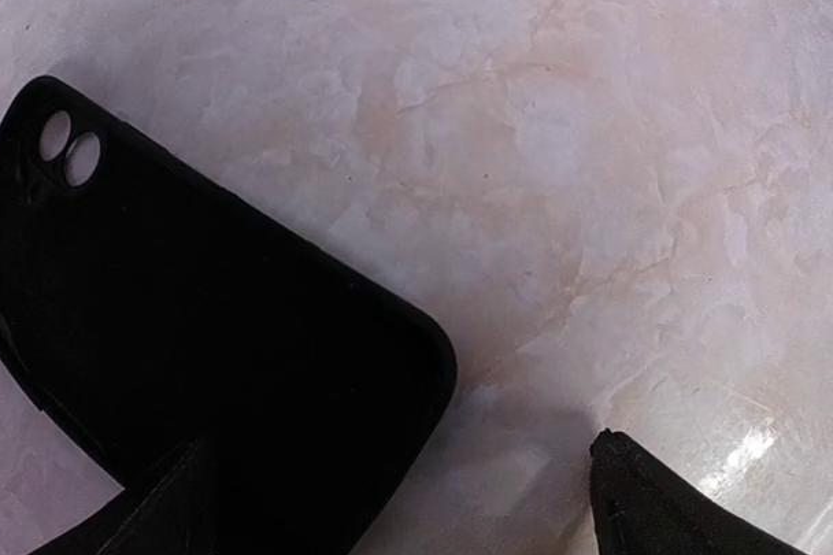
Q1. How far the fingers are from the black case at [162, 317]?
1) 0.065 m
2) 0.017 m
3) 0.033 m
4) 0.126 m
A1. 1

